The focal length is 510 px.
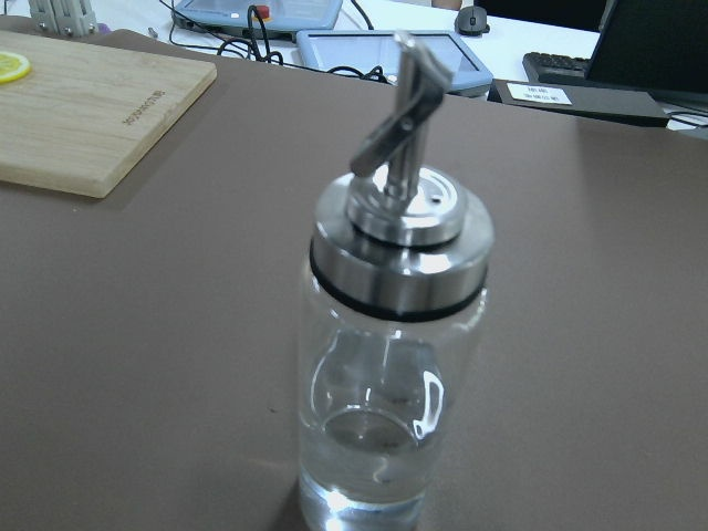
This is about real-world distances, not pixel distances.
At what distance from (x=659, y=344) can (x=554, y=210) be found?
0.144 meters

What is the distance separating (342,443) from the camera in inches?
6.80

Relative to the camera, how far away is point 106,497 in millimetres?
237

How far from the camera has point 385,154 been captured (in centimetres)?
12.6

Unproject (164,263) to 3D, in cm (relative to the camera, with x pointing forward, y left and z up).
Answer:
(35.2, 13.2, 0.0)

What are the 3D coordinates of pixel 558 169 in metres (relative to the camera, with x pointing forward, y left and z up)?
(0.487, -0.193, 0.090)

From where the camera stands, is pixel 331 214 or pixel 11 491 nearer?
pixel 331 214

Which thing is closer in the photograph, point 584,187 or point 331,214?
point 331,214

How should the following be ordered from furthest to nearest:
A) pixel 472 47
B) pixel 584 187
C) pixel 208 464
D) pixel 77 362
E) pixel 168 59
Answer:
pixel 472 47
pixel 168 59
pixel 584 187
pixel 77 362
pixel 208 464

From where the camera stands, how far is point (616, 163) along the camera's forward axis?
505 millimetres

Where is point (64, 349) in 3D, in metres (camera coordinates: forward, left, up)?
(0.294, 0.167, -0.049)

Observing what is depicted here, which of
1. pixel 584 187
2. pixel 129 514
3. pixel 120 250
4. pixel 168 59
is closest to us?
pixel 129 514

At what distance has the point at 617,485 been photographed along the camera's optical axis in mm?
261

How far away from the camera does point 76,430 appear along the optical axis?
0.259 m

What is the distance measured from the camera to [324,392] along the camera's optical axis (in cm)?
16.3

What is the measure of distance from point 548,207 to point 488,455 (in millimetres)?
246

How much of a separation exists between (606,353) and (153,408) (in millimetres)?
273

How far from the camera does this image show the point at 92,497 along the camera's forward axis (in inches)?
9.30

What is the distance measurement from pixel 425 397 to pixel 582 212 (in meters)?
0.340

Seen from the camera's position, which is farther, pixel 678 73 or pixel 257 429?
pixel 678 73

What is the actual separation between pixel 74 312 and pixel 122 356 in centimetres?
5.0

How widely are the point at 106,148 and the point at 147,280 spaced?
0.148 meters

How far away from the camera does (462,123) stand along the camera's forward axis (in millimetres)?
540
